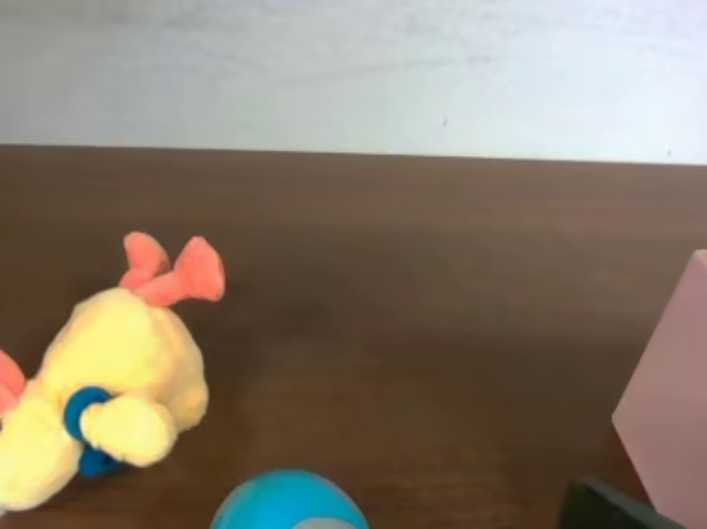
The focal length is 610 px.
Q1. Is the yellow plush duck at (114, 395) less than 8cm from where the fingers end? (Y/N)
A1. N.

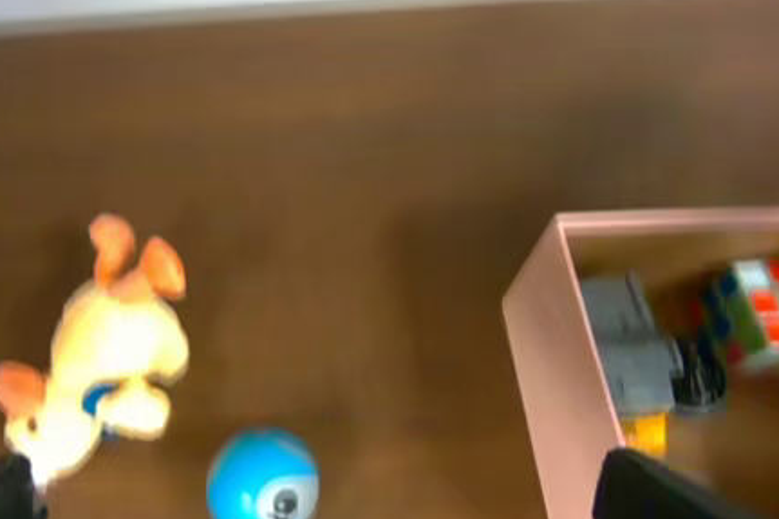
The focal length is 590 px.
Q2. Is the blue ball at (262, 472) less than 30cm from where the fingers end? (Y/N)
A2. Y.

